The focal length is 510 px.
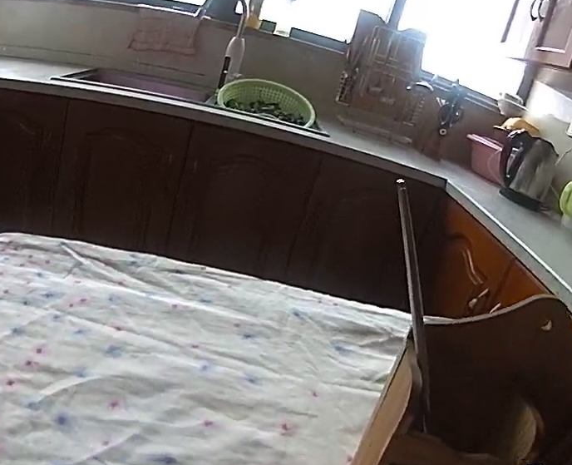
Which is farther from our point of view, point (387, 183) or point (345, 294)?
point (345, 294)

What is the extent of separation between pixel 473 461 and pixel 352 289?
51.09 inches

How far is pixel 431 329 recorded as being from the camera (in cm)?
27.2

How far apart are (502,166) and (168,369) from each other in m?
1.37

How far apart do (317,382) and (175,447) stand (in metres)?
0.16

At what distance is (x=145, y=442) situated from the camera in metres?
0.32

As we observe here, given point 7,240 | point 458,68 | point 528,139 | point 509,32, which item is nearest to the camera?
point 7,240

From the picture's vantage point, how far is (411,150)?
170.2 centimetres

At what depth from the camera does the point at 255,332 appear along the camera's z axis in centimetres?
48.2

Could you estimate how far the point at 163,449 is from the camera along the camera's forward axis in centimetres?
31.5

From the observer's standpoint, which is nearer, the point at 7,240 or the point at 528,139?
the point at 7,240

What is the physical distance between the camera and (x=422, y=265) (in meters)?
1.42

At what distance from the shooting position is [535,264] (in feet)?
3.00

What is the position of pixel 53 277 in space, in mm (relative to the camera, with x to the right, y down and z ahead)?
(-232, 37, 475)

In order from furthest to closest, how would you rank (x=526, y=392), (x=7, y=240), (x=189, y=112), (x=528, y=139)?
(x=528, y=139) > (x=189, y=112) > (x=7, y=240) > (x=526, y=392)

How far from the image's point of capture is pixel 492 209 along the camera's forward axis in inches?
47.70

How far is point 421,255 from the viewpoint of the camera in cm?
143.3

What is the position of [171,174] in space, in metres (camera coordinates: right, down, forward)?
(-0.309, -0.164, 1.373)

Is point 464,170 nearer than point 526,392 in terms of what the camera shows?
No

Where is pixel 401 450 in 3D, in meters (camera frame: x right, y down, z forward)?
(0.056, 0.103, 0.226)

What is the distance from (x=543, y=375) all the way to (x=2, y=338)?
399 mm

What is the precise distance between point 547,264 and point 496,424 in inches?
29.08

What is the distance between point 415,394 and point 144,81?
66.62 inches
